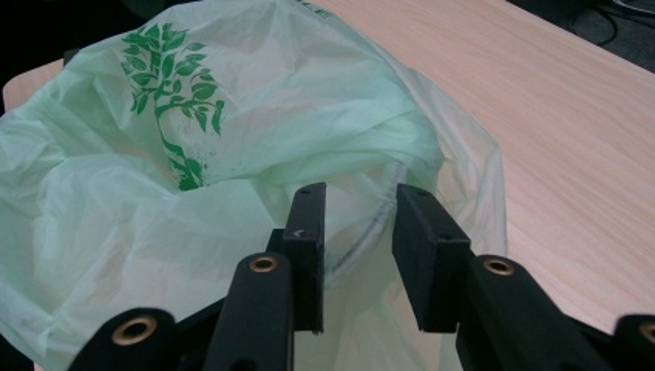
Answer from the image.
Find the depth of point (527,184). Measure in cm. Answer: Looking through the camera, point (527,184) is about 28.5 cm away.
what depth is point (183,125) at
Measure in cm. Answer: Point (183,125) appears at a camera distance of 20.0 cm.
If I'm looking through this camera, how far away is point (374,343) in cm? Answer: The camera is separated from point (374,343) by 22.6 cm.
